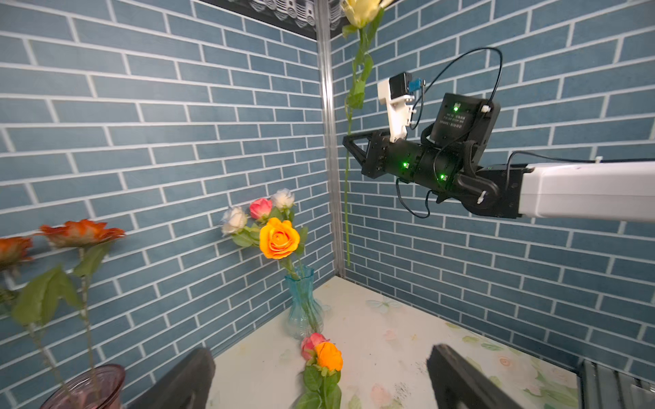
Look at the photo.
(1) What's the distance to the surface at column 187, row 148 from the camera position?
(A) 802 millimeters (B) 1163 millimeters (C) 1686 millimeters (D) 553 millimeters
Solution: D
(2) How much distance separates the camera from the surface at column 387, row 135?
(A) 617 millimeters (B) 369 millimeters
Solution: B
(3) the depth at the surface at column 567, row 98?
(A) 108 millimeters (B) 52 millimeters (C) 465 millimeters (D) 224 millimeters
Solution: C
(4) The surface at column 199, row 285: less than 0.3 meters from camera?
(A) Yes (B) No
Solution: B
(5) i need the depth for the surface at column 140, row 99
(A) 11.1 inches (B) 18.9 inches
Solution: B
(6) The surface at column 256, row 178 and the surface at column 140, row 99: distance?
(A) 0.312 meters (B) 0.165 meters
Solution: A
